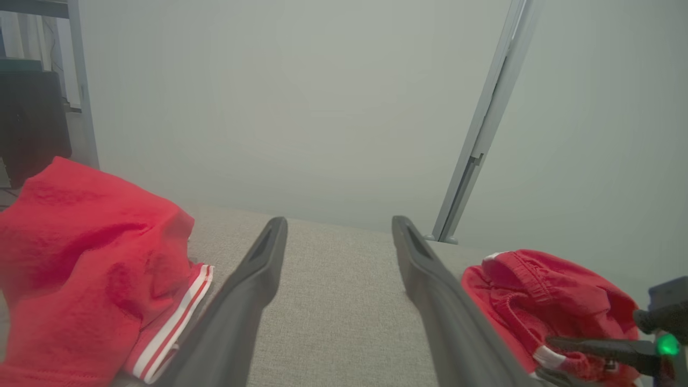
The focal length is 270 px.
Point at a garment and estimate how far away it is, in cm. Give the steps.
Position in the image: (537, 291)
Opposite edges: (543, 365), (562, 259)
Apparent size = sqrt((562 - 543)**2 + (365 - 259)**2) = 108 px
Physical size ~ 10.6 cm
Depth = focal length * physical size / apparent size = 270 * 10.6 / 108 = 26.5 cm
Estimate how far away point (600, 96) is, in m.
0.64
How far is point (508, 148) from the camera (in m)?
0.70
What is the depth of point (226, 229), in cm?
39.5
